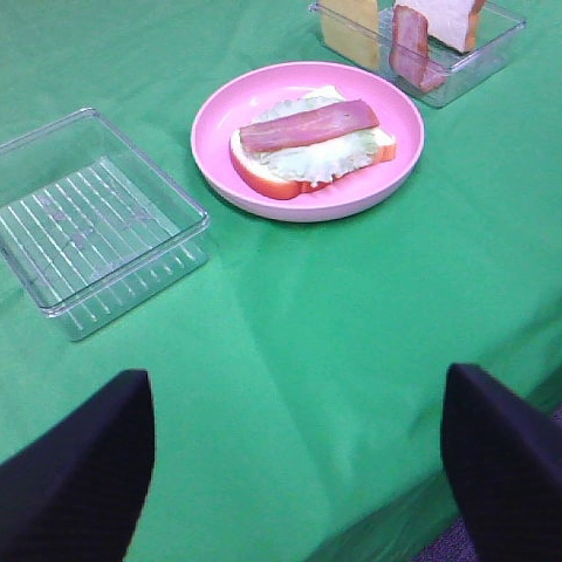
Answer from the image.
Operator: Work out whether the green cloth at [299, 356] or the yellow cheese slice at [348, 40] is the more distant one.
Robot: yellow cheese slice
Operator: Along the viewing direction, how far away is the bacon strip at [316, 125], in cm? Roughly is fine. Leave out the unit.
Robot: 52
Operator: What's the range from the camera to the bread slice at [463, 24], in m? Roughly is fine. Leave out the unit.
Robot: 0.63
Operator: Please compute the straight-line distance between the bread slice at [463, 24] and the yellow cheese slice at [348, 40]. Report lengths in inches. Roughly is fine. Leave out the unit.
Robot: 5
